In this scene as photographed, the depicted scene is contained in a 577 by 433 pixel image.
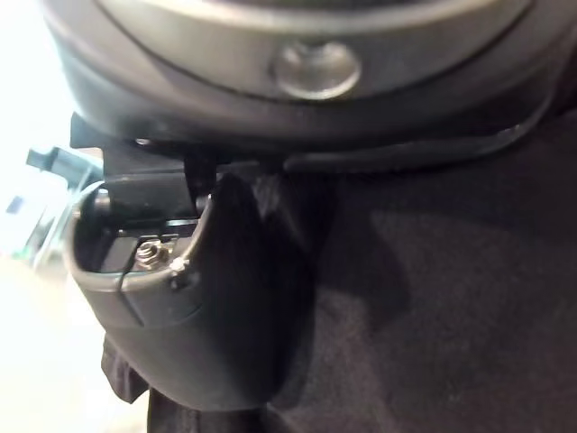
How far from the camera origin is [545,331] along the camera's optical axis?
63 mm

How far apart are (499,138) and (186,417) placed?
0.16 meters

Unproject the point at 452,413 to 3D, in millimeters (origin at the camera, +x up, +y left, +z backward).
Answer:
(-48, -39, -66)

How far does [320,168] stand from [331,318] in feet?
0.17

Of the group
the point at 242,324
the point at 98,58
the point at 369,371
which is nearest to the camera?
the point at 98,58

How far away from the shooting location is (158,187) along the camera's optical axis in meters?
0.05

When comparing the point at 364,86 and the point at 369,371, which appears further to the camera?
the point at 369,371

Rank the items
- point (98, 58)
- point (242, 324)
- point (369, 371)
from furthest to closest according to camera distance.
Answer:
point (369, 371)
point (242, 324)
point (98, 58)

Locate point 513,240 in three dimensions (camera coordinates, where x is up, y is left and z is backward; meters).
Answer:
(-0.006, -0.066, -0.081)

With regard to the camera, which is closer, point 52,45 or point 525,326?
point 52,45

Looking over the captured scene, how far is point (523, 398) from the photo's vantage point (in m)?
0.06

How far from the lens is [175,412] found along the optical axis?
12.7 centimetres

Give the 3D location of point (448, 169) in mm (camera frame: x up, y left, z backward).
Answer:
(14, -44, -77)

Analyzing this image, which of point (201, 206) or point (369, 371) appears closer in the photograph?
point (201, 206)

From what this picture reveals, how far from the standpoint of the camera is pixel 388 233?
0.09 m

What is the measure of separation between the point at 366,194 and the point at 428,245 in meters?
0.03

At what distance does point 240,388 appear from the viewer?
67mm

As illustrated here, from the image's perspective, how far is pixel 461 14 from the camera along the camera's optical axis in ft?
0.12

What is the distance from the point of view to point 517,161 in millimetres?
72

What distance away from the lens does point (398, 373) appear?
82 millimetres

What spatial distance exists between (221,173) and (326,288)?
2.05 inches

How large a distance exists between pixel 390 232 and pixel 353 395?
1.92 inches
